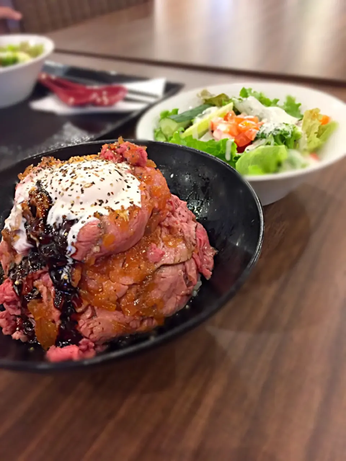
Estimate the distance that separates the white paper napkin at column 120, row 106 and the red object on tray at column 82, row 92.
a. 2.0 in b. 1.1 in

a. 2.0 in

Tell me the distance between the spot at column 56, row 396 and the spot at column 109, row 197.
a. 1.4 in b. 0.7 in c. 5.1 in d. 2.6 in

c. 5.1 in

At what distance from the camera does the red object on tray appear?
a. 69.4 in b. 41.9 in c. 25.3 in d. 115.0 in

c. 25.3 in

